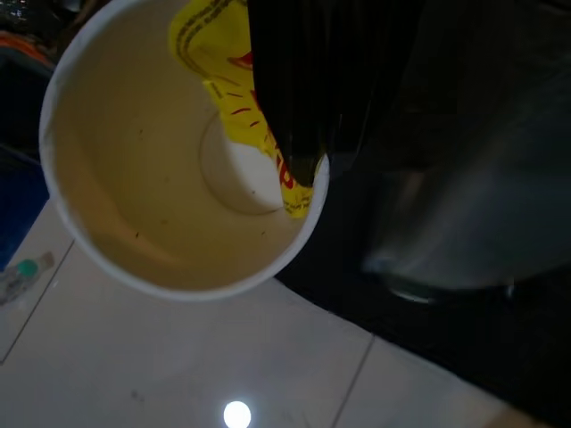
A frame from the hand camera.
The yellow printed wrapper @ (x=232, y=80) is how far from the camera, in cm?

Roughly 9.8 cm.

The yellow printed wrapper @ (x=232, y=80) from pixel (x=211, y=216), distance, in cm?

Approximately 7.9 cm.

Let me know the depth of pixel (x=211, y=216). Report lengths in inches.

The depth is 6.5 in.

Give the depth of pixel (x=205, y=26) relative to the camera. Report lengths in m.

0.081 m from the camera.

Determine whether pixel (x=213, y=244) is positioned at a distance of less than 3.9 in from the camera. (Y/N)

N

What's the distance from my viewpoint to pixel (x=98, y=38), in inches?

It's 3.5 in away.

